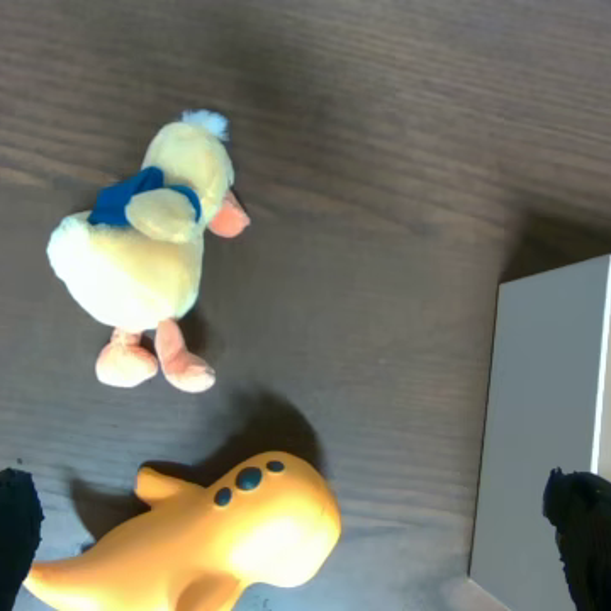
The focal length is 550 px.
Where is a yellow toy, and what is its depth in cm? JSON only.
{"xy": [240, 533], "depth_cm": 25.8}
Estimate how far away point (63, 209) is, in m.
0.319
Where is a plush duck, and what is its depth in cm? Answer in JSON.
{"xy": [126, 246], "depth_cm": 26.3}
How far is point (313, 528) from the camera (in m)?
0.265
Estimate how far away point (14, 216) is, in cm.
31.4
